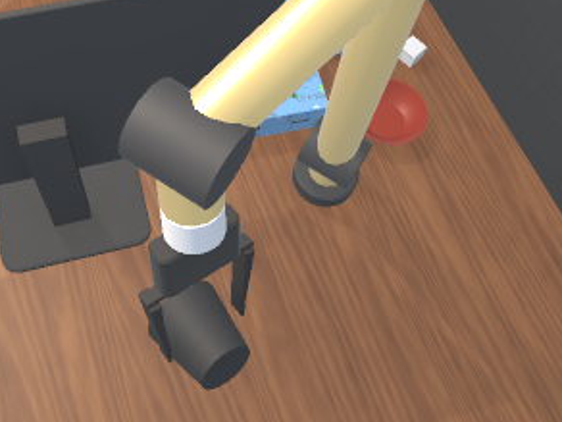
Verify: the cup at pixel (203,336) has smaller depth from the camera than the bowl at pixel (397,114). Yes.
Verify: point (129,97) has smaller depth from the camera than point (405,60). Yes.
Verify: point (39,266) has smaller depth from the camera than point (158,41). No.
